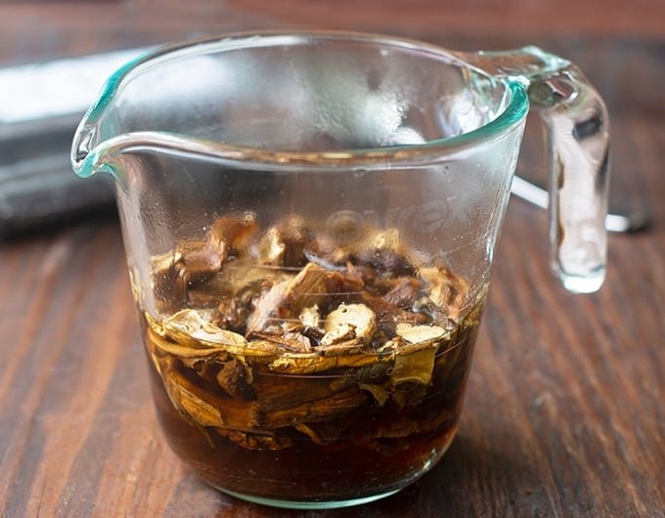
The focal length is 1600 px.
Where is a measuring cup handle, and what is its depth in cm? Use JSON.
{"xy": [567, 158], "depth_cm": 41.4}
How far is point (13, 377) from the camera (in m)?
0.467
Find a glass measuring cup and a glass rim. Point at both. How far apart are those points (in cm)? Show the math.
Glass measuring cup: at (330, 243), depth ≈ 38.6 cm
Glass rim: at (295, 158), depth ≈ 35.0 cm
Difference in the image plane ≈ 2.0 cm
Depth difference = 38.6 − 35.0 = 3.6 cm
Total distance = √(difference in the image plane² + depth difference²) = √(2.0² + 3.6²) = 4.1 cm
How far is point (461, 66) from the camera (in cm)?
41.8
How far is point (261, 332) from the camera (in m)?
0.374
